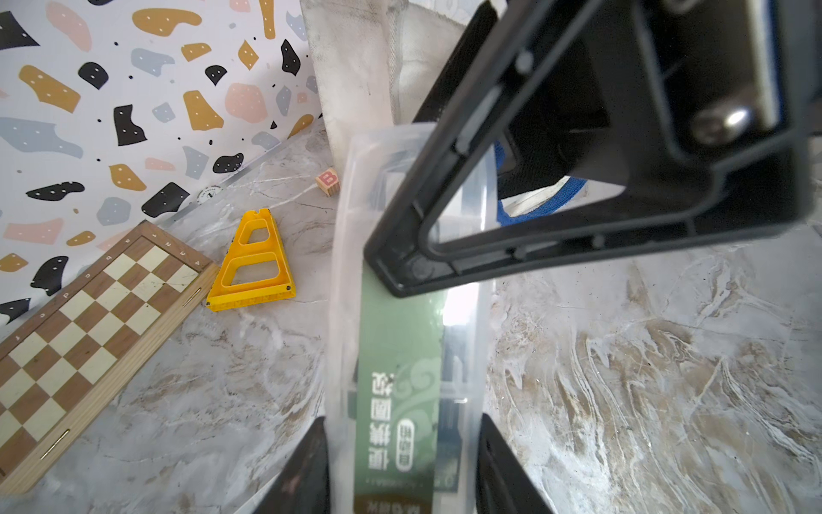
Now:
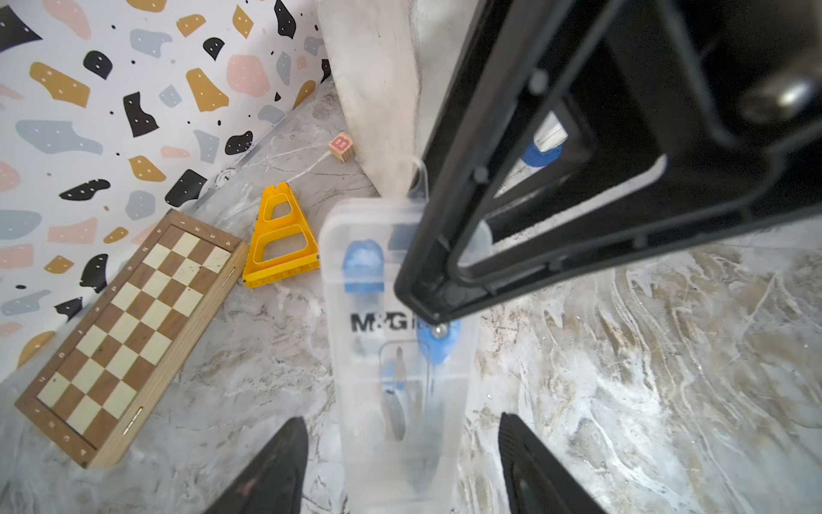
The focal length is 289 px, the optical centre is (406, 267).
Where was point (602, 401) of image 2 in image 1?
[553, 471]
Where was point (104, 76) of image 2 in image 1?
[98, 86]
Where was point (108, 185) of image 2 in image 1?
[82, 189]
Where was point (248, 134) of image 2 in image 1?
[239, 156]
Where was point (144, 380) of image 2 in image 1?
[77, 399]
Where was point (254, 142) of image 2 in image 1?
[243, 164]
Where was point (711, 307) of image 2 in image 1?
[662, 384]
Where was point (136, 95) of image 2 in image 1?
[128, 107]
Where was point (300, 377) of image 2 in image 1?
[250, 413]
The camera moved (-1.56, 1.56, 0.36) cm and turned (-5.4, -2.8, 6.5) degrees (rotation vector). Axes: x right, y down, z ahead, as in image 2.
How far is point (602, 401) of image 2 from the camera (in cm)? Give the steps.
In image 1: (553, 471)
Lens distortion: small, but non-square pixels can throw off triangulation
Estimated depth ≈ 25.7 cm
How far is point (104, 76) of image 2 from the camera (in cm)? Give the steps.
In image 1: (98, 86)
Lens distortion: small, but non-square pixels can throw off triangulation
Estimated depth ≈ 30.3 cm
